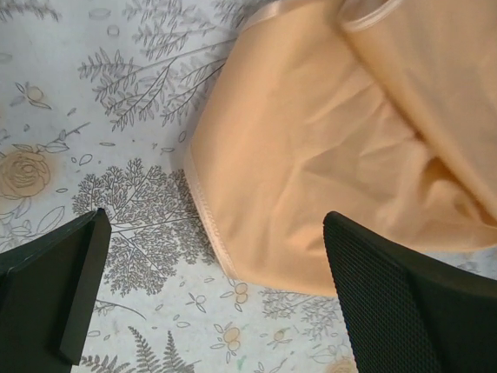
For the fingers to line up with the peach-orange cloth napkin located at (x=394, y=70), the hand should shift 12.4 cm to the right.
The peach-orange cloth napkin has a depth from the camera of 25.8 cm.
